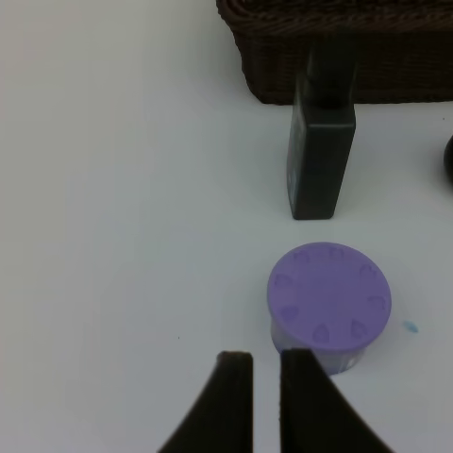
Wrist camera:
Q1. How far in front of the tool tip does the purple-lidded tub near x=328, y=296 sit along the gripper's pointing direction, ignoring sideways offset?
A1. Approximately 204 mm.

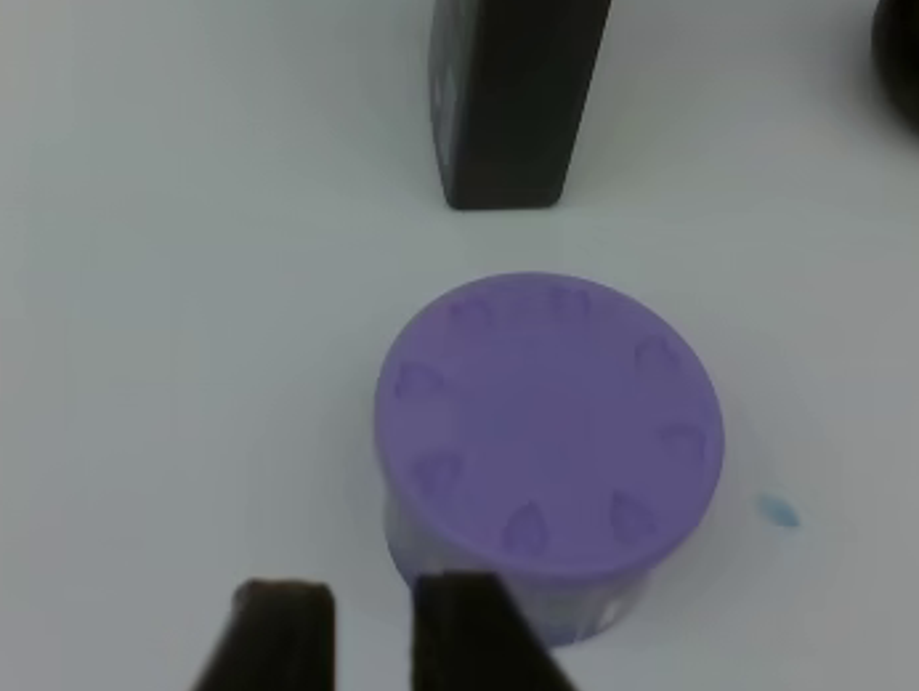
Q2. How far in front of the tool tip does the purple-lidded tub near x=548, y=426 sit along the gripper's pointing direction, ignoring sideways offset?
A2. Approximately 204 mm.

